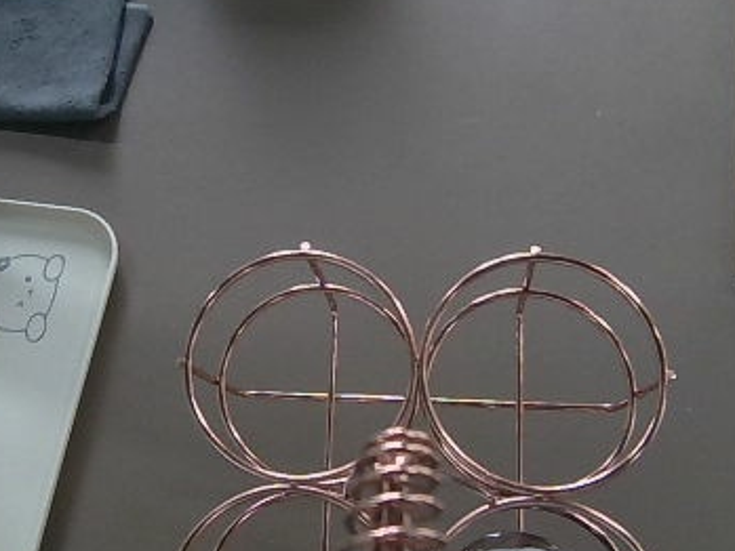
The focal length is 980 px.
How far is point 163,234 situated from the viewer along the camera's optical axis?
0.612 metres

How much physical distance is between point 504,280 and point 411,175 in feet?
0.304

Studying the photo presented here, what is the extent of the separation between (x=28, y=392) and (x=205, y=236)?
14.2cm

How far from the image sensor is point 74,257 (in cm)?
60.3

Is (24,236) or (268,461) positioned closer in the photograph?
(268,461)

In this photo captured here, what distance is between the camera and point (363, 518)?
32.0 centimetres

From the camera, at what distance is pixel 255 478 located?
1.776 feet

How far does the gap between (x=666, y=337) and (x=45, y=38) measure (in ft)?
1.495

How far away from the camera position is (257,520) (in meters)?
0.530

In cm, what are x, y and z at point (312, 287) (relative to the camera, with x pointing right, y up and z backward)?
(-3.3, -0.7, -58.9)

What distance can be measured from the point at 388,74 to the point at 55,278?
0.846 feet

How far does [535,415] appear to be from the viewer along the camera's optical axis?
556mm

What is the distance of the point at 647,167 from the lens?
62.8cm

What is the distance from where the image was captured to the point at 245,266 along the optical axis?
0.599 meters

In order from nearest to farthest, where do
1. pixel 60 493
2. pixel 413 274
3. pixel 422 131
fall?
pixel 60 493
pixel 413 274
pixel 422 131

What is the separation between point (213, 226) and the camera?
0.615 meters

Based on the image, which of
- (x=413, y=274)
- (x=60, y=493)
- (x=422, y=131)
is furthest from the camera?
(x=422, y=131)

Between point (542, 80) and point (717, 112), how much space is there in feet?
0.369

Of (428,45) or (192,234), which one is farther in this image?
(428,45)

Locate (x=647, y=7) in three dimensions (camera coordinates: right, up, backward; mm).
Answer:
(192, 185, -687)

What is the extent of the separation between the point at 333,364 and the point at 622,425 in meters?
0.164

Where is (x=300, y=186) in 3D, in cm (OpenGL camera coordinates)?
(-4.3, 5.7, -62.7)

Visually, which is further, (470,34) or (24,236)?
(470,34)
